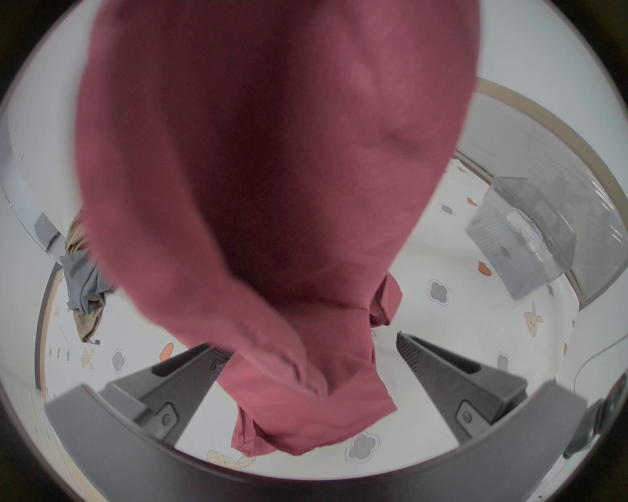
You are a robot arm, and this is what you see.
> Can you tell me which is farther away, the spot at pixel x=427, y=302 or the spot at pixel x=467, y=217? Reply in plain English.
In terms of distance to the camera, between the spot at pixel x=427, y=302 and the spot at pixel x=467, y=217 the larger belongs to the spot at pixel x=467, y=217.
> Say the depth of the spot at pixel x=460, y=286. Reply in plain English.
The spot at pixel x=460, y=286 lies at roughly 0.247 metres from the camera.
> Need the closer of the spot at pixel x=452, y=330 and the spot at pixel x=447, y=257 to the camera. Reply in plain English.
Depth-wise, of the spot at pixel x=452, y=330 and the spot at pixel x=447, y=257, the nearer is the spot at pixel x=452, y=330.
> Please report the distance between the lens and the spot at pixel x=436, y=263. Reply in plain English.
The z-distance from the camera to the spot at pixel x=436, y=263 is 0.279 metres.
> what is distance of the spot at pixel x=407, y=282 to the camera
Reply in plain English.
From where the picture was taken, the spot at pixel x=407, y=282 is about 0.262 metres away.
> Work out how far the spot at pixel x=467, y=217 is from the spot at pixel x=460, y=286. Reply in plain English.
Measured in 3D, the distance from the spot at pixel x=467, y=217 to the spot at pixel x=460, y=286 is 0.240 metres.
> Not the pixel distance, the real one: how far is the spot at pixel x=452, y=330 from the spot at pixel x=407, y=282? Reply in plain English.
Measured point to point, the spot at pixel x=452, y=330 and the spot at pixel x=407, y=282 are 0.111 metres apart.
